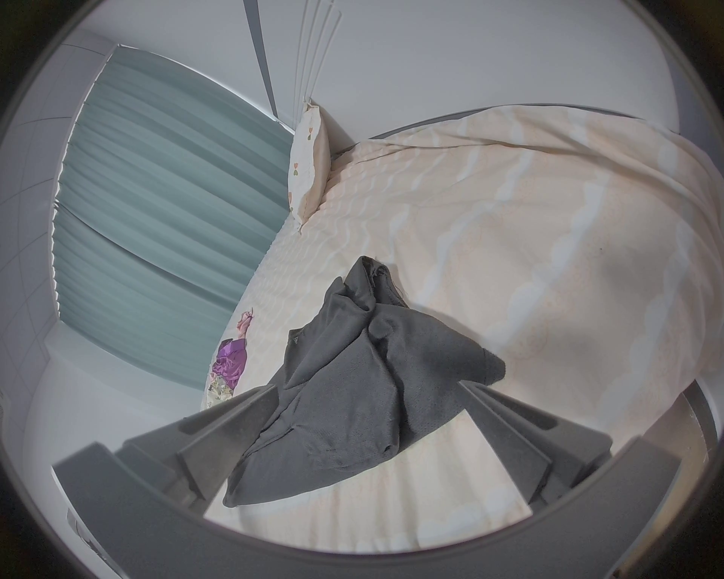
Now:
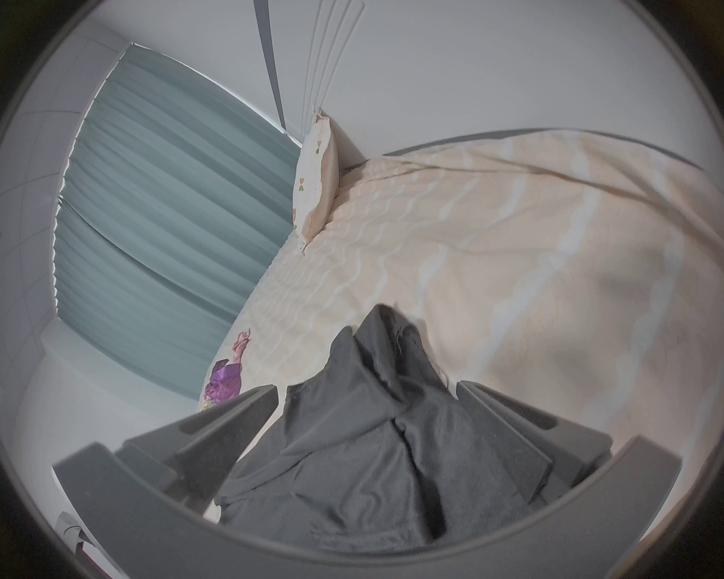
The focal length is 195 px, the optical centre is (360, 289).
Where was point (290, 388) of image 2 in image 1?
[291, 331]
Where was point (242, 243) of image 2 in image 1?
[240, 231]
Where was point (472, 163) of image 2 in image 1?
[439, 141]
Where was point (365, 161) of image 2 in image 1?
[354, 145]
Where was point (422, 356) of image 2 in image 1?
[391, 286]
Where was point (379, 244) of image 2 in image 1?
[363, 214]
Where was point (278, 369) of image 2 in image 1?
[281, 331]
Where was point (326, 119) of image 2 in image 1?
[316, 107]
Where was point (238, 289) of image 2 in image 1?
[238, 277]
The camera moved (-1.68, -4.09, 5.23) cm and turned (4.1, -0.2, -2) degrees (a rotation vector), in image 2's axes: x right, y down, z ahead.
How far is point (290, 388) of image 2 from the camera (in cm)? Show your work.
Match in image 1: (291, 331)
Lens distortion: too large to triangulate
Depth ≈ 22.5 cm
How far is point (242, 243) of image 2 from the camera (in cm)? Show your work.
Match in image 1: (240, 231)
Lens distortion: too large to triangulate
Depth ≈ 142.2 cm
